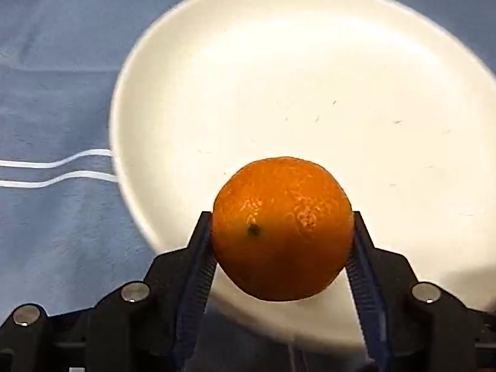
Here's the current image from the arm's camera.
**Question:** In the image, should the small orange @ (283,214) move up or down to reach the white plate @ (333,75)?
**Answer:** up

**Question:** Along the camera's depth axis, is the small orange @ (283,214) closer or farther than the white plate @ (333,75)?
**Answer:** closer

**Question:** For grasp planning: is the width of the small orange @ (283,214) more than 3 centimeters?
**Answer:** yes

